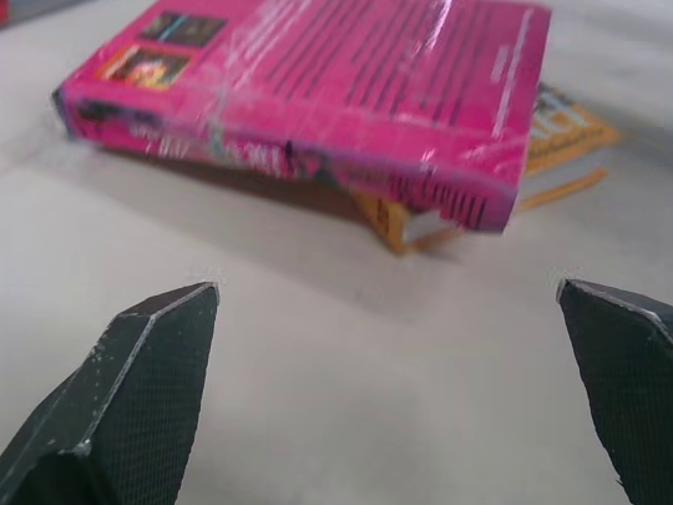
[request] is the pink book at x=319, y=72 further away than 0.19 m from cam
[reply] Yep
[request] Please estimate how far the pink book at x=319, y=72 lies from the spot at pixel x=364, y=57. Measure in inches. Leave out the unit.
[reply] 1.1
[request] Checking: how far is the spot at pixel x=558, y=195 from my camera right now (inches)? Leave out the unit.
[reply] 10.9
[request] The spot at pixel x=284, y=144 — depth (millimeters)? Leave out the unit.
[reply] 216
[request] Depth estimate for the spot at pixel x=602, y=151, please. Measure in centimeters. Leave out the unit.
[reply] 27.4
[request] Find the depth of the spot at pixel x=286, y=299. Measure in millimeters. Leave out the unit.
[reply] 205
